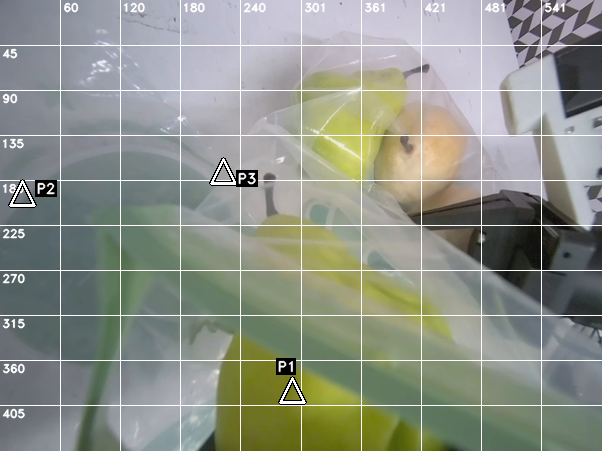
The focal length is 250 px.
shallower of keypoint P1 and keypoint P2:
Keypoint P1.
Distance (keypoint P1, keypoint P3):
5.8 inches.
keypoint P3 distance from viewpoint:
7.0 inches.
